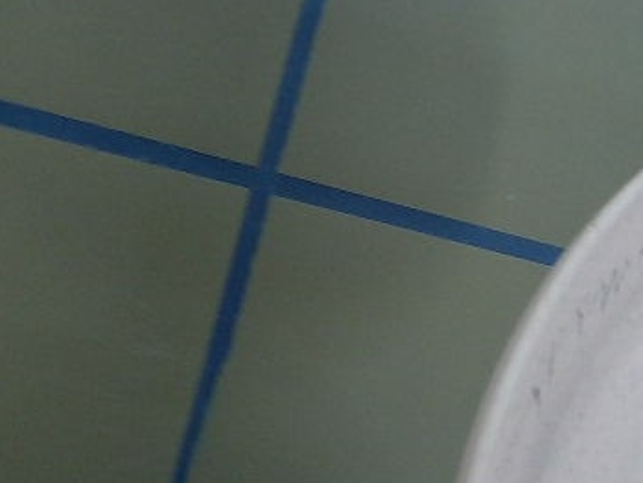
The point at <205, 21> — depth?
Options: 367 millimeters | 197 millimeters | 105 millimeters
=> 367 millimeters
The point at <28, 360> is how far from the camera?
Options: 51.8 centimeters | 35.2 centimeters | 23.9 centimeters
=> 35.2 centimeters
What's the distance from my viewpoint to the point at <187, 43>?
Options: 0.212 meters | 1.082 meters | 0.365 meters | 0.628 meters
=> 0.365 meters
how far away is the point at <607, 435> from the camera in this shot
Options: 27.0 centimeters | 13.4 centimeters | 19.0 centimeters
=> 19.0 centimeters
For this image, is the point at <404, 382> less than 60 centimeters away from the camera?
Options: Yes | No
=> Yes
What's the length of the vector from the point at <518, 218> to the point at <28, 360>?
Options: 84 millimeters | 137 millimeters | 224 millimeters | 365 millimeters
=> 224 millimeters
